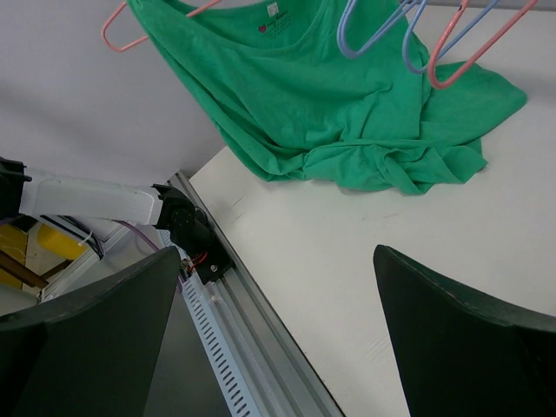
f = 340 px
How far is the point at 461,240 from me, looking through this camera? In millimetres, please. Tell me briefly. Around 446 mm.
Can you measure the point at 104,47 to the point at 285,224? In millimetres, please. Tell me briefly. Roughly 517 mm in a straight line.
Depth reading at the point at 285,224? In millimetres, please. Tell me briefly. The point at 285,224 sits about 618 mm away.
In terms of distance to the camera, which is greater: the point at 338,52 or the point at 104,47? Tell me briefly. The point at 104,47, by depth.
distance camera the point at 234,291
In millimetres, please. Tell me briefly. The camera is 585 mm from the point at 234,291.
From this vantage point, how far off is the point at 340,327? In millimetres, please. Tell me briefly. The camera is 460 mm from the point at 340,327.
